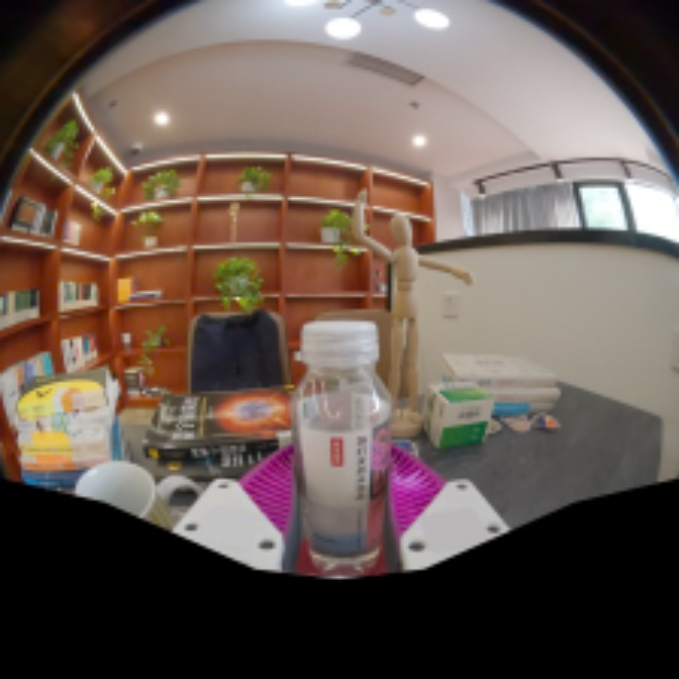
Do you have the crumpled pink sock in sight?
no
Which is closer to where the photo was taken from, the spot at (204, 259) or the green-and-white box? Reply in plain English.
Closer: the green-and-white box
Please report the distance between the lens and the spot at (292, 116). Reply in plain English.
4.9 ft, roughly.
